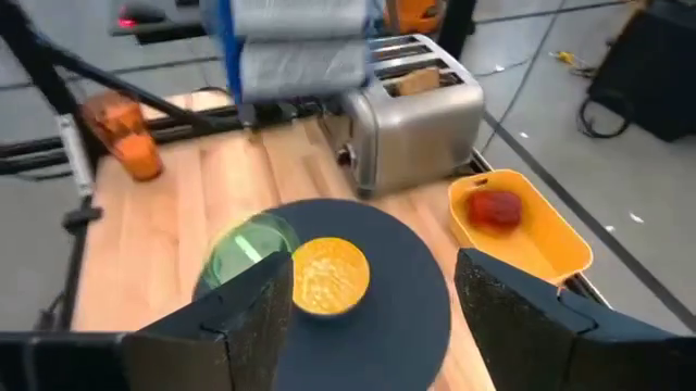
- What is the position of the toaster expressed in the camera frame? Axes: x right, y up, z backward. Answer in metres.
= (0.118, 0.126, -0.568)
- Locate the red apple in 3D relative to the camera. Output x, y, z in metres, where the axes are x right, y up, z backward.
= (0.243, -0.018, -0.575)
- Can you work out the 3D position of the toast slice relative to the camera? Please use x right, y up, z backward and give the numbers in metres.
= (0.122, 0.196, -0.585)
